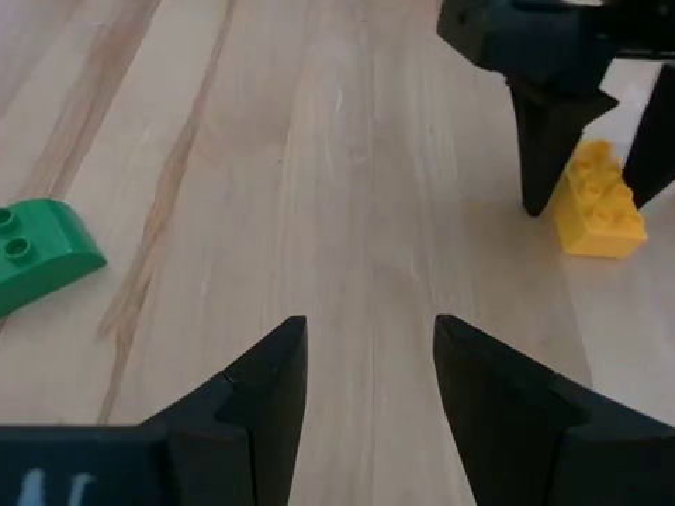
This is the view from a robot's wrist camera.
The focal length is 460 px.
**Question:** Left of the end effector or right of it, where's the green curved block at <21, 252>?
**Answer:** left

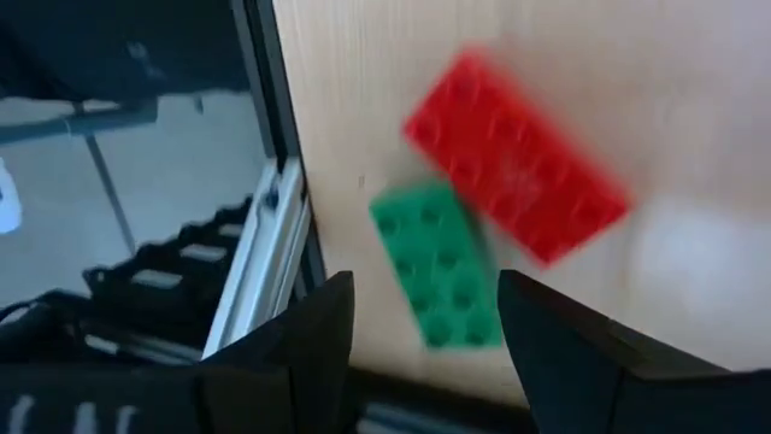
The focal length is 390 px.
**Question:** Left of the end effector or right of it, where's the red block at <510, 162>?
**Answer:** right

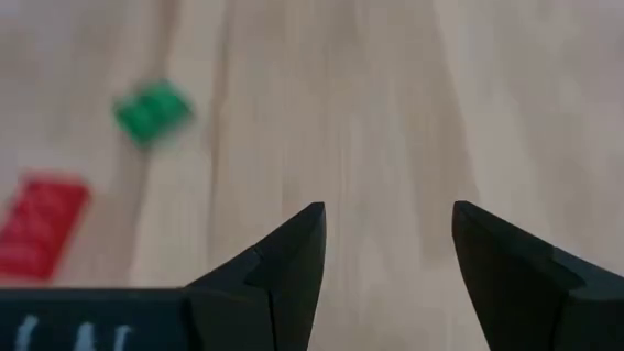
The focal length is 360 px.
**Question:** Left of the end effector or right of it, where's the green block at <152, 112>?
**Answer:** left

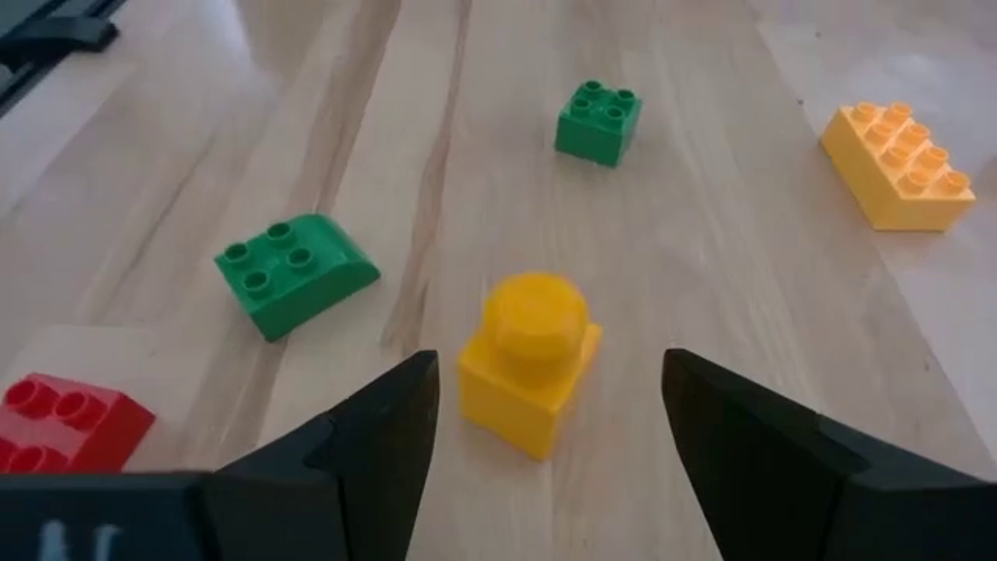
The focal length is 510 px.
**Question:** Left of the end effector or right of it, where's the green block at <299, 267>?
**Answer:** left

